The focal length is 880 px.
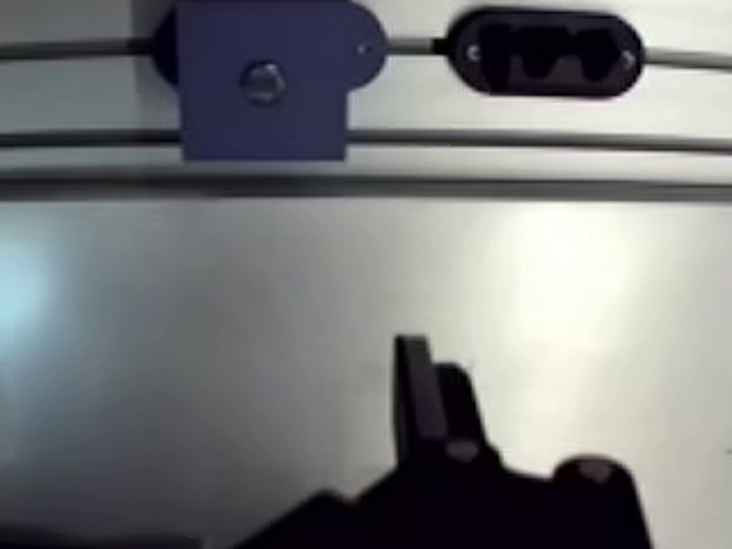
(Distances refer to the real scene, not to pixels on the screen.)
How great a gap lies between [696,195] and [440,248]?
153 millimetres

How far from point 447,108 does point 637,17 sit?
11.4 centimetres

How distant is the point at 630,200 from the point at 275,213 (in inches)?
7.78

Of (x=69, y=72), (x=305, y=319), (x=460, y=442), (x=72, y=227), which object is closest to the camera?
(x=460, y=442)

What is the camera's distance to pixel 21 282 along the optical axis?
48.0cm

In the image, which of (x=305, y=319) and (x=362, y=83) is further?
(x=305, y=319)

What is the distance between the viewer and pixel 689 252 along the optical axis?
494 millimetres

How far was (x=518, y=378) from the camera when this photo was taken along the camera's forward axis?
53.4 cm

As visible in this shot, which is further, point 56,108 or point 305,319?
point 305,319

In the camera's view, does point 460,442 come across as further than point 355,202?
No

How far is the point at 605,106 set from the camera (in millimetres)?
460

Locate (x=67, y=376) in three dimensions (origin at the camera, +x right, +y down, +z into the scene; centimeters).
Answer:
(-18.2, 6.3, 51.4)

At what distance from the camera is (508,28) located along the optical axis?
426mm

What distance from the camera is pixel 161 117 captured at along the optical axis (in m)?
0.45

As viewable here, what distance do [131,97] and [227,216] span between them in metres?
0.08

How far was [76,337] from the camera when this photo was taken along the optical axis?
1.642 feet

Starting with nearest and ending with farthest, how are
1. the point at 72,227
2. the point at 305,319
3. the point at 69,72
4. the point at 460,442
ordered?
the point at 460,442
the point at 69,72
the point at 72,227
the point at 305,319

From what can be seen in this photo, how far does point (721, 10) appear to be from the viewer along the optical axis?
1.427 ft

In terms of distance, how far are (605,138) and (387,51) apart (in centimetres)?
13.5

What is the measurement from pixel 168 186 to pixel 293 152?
0.352 feet

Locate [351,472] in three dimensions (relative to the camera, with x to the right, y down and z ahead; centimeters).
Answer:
(-0.9, 12.9, 56.2)

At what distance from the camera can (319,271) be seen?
490mm

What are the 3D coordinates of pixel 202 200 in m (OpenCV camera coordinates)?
(-0.087, -0.040, 0.464)
